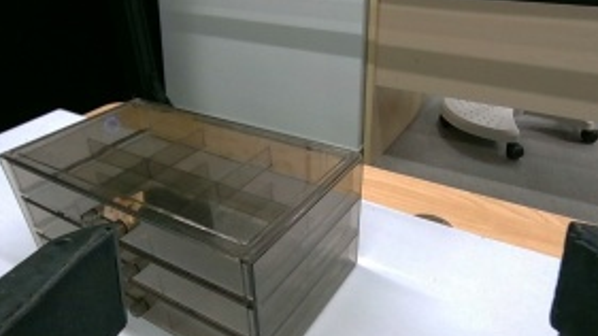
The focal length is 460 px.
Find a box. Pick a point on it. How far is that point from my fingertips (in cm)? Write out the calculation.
Where the fingertips would meet: at (333, 235), depth ≈ 11.2 cm
Box: at (226, 196), depth ≈ 38.5 cm
Forward = object depth - fingertip depth = 38.5 - 11.2 = 27.3 cm
Right of the fingertips ≈ -6.7 cm
Down from the fingertips ≈ -1.6 cm
Distance = √(forward² + right² + down²) = √(27.3² + (-6.7)² + (-1.6)²) = 28.2 cm
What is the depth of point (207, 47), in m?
1.744
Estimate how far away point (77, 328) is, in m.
0.076
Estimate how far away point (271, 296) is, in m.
0.262
